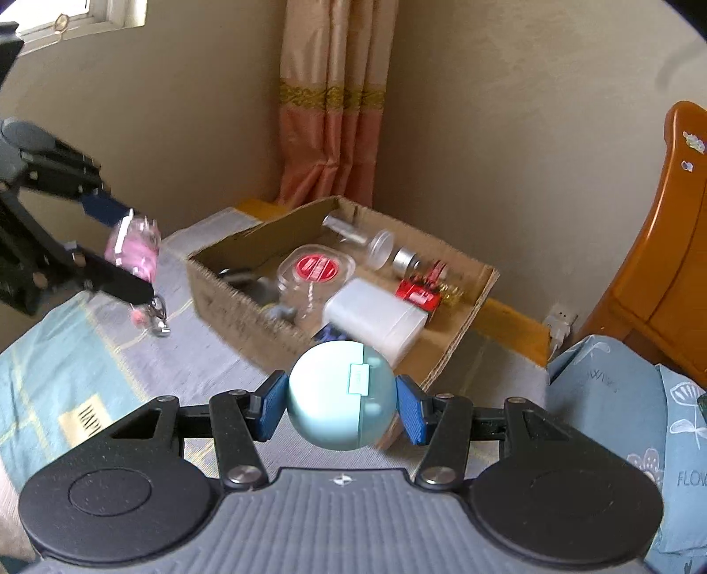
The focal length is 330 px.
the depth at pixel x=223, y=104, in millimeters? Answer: 597 millimetres
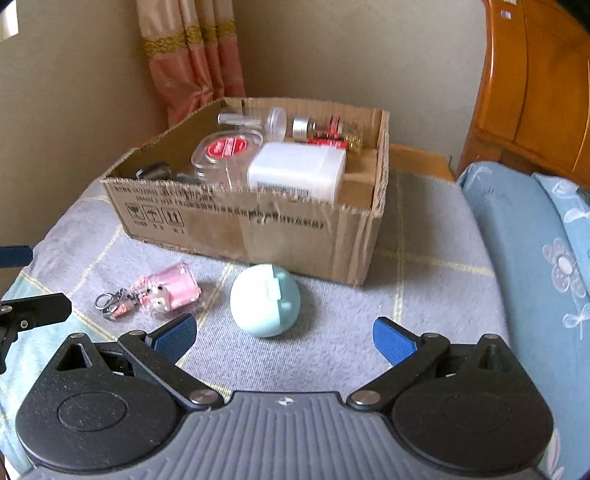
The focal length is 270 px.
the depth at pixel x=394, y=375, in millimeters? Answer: 65 millimetres
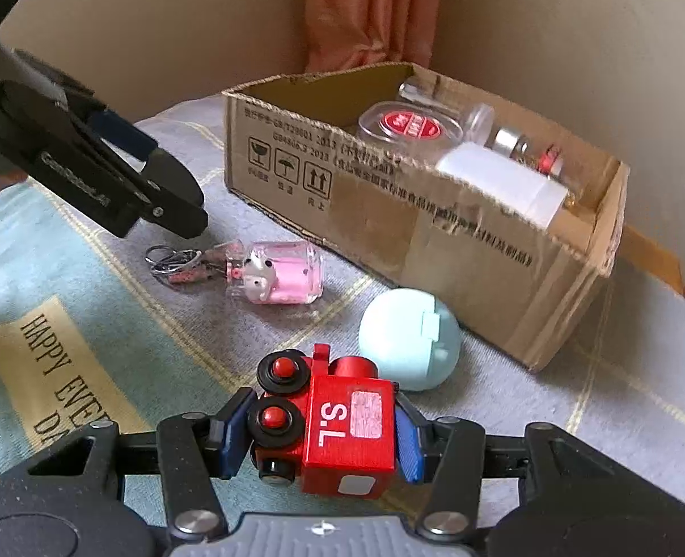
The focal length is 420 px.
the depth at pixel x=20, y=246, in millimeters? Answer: 230 millimetres
